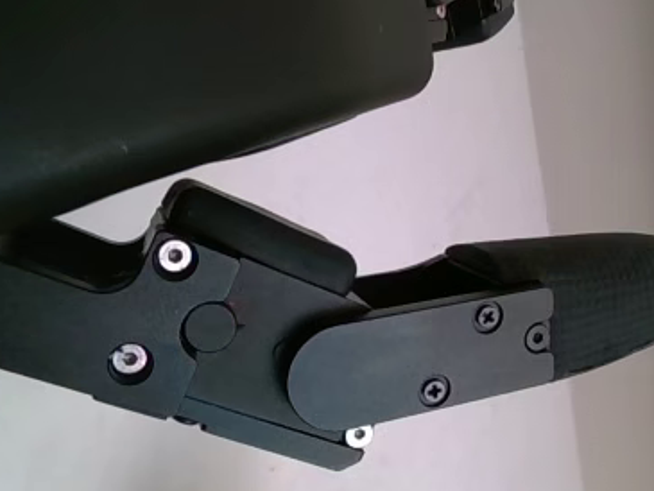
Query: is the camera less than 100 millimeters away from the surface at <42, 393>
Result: No
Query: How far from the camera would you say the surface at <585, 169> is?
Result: Roughly 403 millimeters
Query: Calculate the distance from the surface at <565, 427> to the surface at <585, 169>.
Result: Roughly 156 millimeters
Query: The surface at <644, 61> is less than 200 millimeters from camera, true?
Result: No
